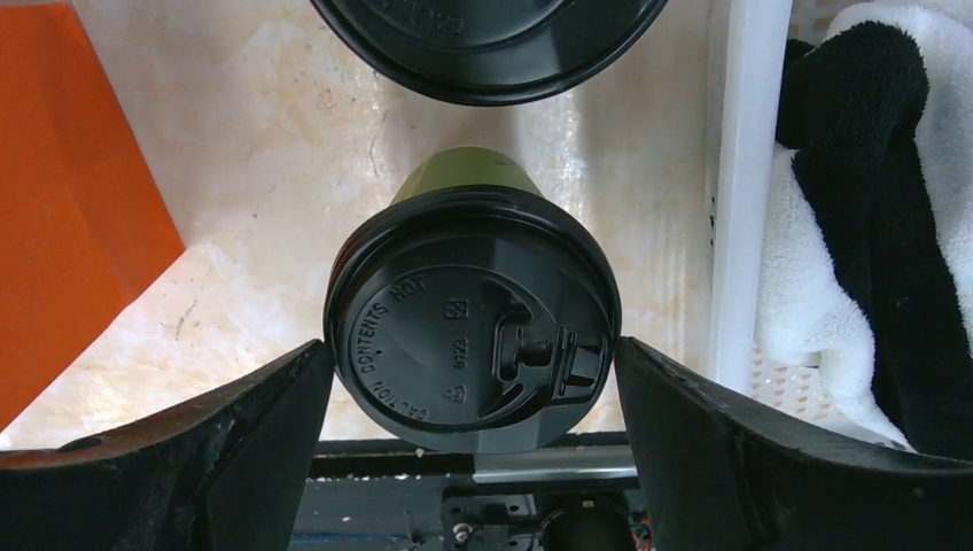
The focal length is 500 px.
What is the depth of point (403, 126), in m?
0.226
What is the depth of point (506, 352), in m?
0.142
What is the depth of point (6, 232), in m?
0.151
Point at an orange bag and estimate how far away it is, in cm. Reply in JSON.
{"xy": [90, 238], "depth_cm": 18.6}
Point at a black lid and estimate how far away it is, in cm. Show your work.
Pixel: (474, 307)
Edge pixels: (325, 319), (620, 319)
Apparent size = 620 - 325 = 295 px
Real size ≈ 8.5 cm
Depth = focal length · real size / apparent size = 500 · 8.5 / 295 = 14.4 cm
